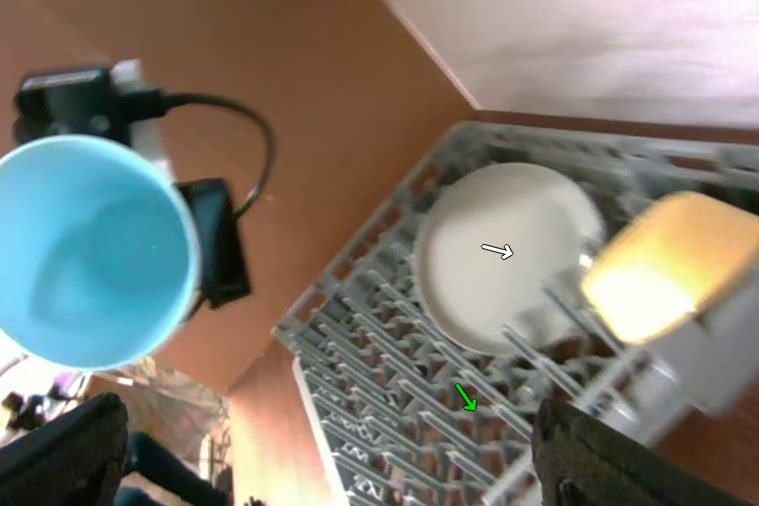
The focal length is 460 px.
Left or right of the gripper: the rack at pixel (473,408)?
right

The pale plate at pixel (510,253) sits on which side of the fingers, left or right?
right

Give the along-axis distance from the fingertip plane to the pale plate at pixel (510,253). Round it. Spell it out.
thirty-four centimetres

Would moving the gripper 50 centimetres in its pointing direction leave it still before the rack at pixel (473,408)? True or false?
false

